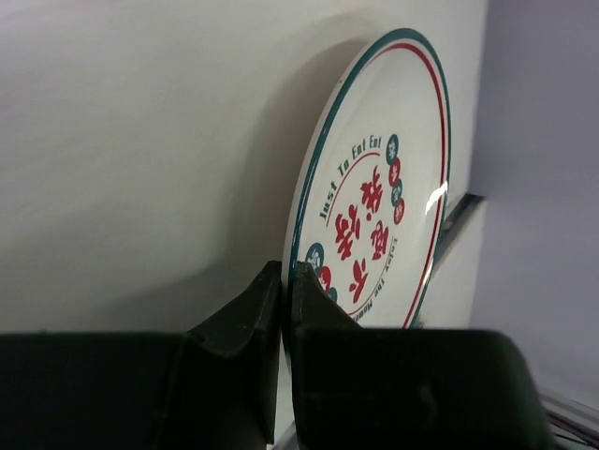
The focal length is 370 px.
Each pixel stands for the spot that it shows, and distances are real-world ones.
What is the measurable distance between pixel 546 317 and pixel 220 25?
0.56 metres

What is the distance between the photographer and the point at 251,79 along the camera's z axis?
0.12 m

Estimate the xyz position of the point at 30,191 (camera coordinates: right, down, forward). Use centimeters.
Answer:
(-6.2, -0.9, 8.2)

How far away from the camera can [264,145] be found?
0.439 ft

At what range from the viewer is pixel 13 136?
0.252 feet

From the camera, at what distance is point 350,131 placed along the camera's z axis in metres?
0.17

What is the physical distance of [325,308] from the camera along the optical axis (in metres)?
0.09

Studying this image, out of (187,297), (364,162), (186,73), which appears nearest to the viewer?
(186,73)

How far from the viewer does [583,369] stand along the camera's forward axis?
0.50 m

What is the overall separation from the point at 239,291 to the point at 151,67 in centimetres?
8.5

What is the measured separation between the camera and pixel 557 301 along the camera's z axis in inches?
18.60

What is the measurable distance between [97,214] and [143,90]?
34mm

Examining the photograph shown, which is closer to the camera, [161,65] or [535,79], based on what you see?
[161,65]

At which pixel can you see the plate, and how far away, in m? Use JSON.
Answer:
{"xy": [379, 206], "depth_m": 0.218}

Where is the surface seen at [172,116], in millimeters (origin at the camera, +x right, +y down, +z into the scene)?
(-37, -32, 103)

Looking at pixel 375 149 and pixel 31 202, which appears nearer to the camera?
pixel 31 202

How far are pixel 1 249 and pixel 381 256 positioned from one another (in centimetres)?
19.7

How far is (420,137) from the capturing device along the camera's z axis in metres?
0.24
